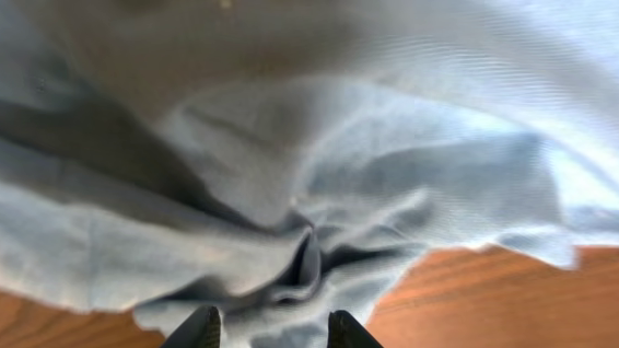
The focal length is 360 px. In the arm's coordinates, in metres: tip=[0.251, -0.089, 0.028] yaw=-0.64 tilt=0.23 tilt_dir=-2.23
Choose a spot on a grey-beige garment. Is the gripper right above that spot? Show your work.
Grey-beige garment: at (226, 153)
Where the gripper would land: (274, 220)
Gap right in the image: about -0.016 m
Gap up in the image: about 0.026 m
Image right, in the arm's axes = (cos(yaw), sin(yaw)) = (cos(-0.64), sin(-0.64)) = (0.802, -0.597)
Image up, in the arm's axes = (-sin(yaw), cos(yaw)) = (0.597, 0.802)
Move = gap right * image right + gap up * image up = -0.016 * (0.802, -0.597) + 0.026 * (0.597, 0.802) = (0.003, 0.030) m
Target = tip + move = (0.251, -0.089) + (0.003, 0.030) = (0.254, -0.059) m
Distance to move = sqrt(0.003^2 + 0.030^2) = 0.030 m
Lined up (within 0.02 m)? 0.030 >= 0.02, so no
